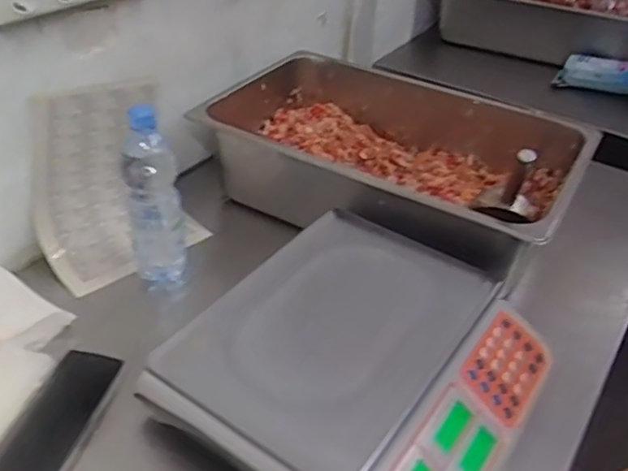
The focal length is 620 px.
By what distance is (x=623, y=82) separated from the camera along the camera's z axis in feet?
4.226

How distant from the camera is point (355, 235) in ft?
2.541

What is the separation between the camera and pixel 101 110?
2.812ft

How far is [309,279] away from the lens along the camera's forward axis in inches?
27.38

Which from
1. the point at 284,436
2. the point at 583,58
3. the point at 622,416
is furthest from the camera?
the point at 622,416

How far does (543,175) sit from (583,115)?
1.478ft

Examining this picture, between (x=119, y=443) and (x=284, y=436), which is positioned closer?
(x=284, y=436)

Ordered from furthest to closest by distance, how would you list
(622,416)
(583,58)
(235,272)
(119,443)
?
(622,416) → (583,58) → (235,272) → (119,443)

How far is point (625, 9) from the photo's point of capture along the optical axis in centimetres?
127.3

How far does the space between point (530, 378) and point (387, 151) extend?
498 millimetres

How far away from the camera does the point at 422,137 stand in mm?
1095

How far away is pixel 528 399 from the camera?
0.653 metres

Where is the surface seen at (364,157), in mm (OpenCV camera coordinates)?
(86, -134, 1053)

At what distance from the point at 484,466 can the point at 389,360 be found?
131 millimetres

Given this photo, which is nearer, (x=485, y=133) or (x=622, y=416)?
(x=485, y=133)

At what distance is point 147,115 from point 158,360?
0.289 meters

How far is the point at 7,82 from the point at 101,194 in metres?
0.224

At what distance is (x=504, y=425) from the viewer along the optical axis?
61.2 cm

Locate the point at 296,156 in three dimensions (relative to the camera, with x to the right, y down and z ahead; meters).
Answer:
(-0.023, -0.107, 0.836)

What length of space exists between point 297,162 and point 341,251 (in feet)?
0.554

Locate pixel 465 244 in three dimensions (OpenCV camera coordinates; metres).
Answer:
(0.192, 0.012, 0.779)

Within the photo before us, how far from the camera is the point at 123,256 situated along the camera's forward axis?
34.64 inches

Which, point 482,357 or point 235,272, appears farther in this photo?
point 235,272
